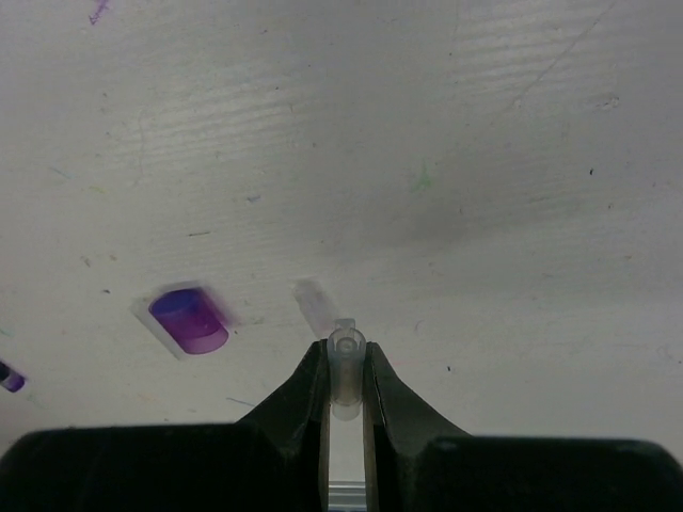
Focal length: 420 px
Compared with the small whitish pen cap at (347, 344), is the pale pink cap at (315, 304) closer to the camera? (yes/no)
no
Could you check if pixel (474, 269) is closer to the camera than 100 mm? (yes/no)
no
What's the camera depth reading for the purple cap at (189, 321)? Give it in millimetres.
195
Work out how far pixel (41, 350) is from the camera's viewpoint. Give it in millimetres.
252
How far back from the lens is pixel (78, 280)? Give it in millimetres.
201
